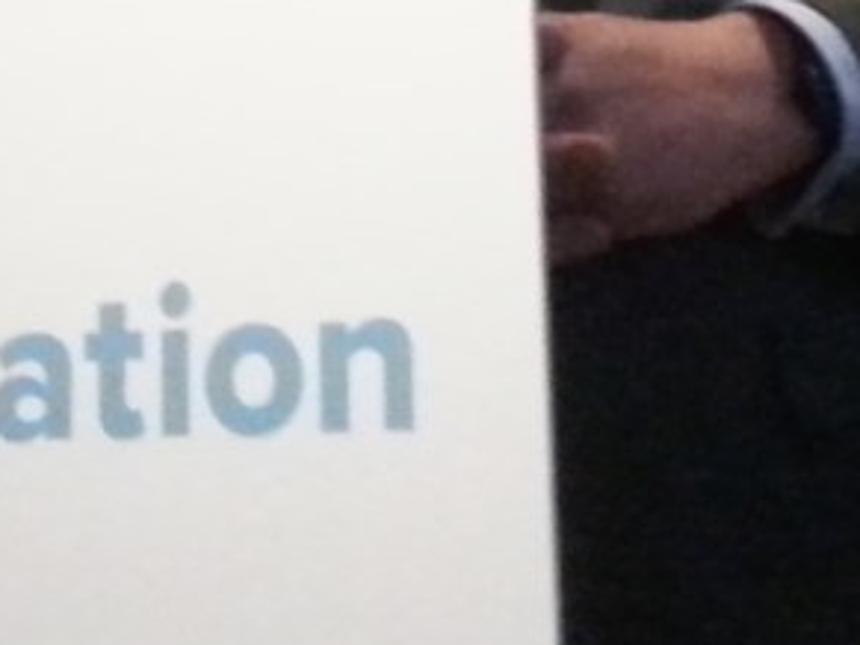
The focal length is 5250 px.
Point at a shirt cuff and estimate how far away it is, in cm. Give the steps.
Location: (852, 146)
Edge pixels: (817, 10), (834, 235)
Size in the image = sqrt((834 - 817)**2 + (235 - 10)**2) = 226 px
True size ~ 7.9 cm
Distance from the camera = focal length * true size / size in the image = 5250 * 7.9 / 226 = 183.5 cm
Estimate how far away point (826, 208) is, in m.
1.86
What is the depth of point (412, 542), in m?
1.59
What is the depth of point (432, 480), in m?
1.59
